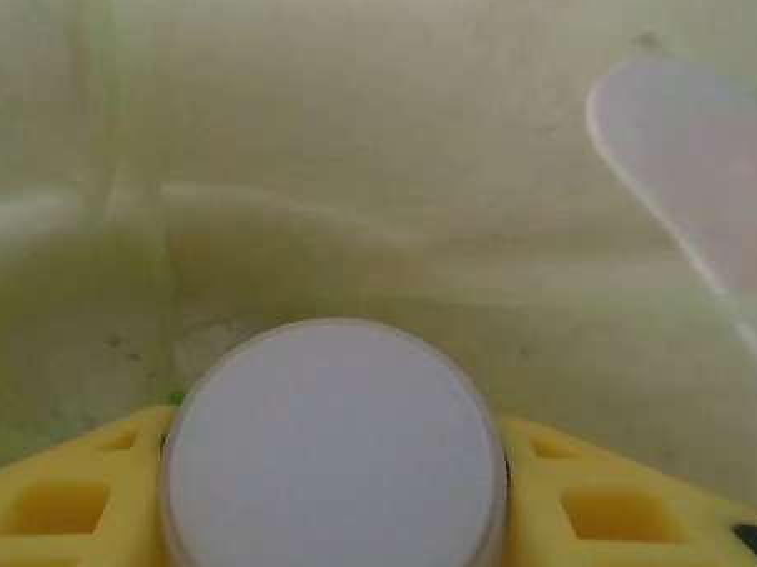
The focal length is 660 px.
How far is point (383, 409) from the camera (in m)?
0.071
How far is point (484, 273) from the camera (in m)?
0.141
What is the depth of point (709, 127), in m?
0.088
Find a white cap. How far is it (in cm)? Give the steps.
Pixel: (333, 461)
Edges: (162, 463), (504, 463)
Apparent span = 504 − 162 = 342 px
True span ≈ 3.8 cm
Distance = focal length × true span ÷ apparent span = 660 × 3.8 ÷ 342 = 7.3 cm
